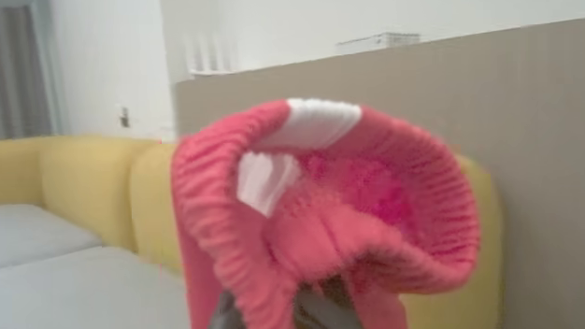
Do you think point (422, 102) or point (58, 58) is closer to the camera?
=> Point (422, 102)
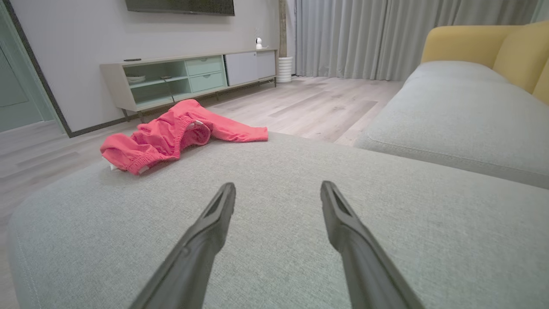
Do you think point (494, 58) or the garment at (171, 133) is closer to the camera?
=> The garment at (171, 133)
